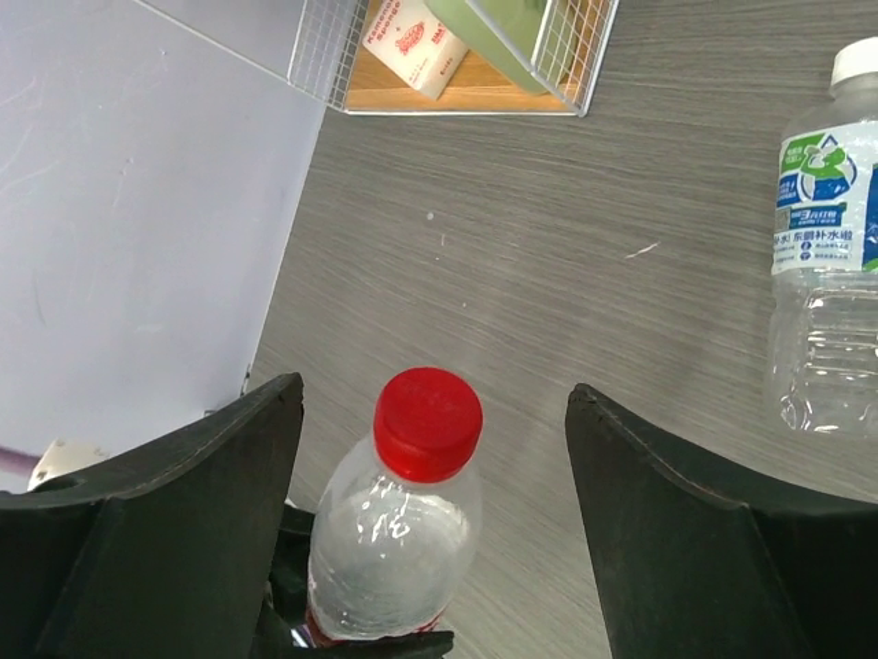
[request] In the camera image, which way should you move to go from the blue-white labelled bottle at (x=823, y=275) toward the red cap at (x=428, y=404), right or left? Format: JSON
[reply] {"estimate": "left"}
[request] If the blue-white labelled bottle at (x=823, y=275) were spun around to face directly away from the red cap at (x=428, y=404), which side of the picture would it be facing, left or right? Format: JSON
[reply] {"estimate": "right"}
